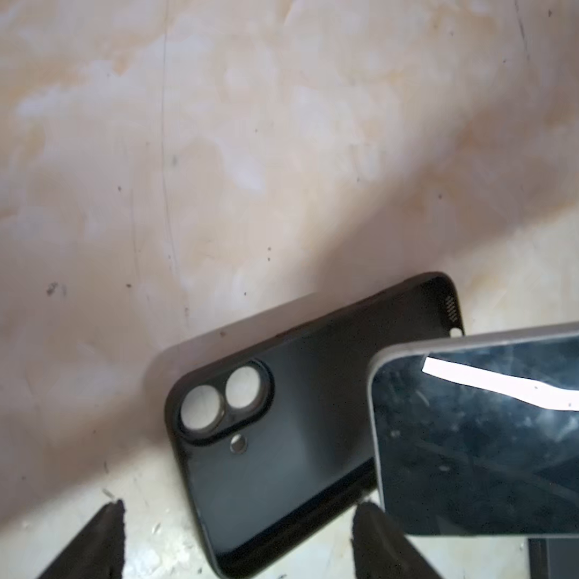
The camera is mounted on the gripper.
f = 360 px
[request] how far to the phone @ <573, 427> from the fingertips
Roughly is fine. Use a full sentence.
[reply] The phone @ <573, 427> is located 10cm from the end effector's fingertips.
